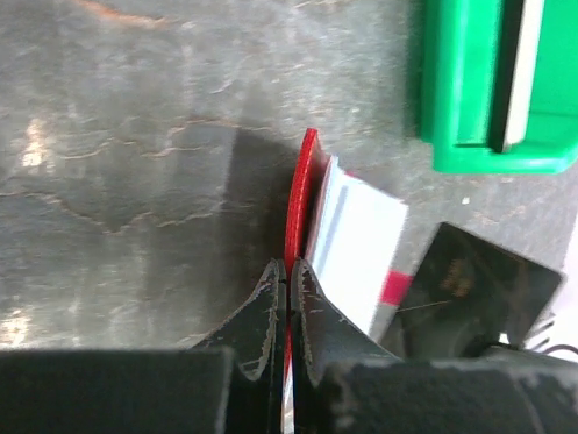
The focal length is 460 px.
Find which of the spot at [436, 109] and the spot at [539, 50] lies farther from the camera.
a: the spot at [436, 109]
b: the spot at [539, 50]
b
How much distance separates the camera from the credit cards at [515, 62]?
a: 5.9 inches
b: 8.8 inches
b
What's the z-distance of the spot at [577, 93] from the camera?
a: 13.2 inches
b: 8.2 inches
a
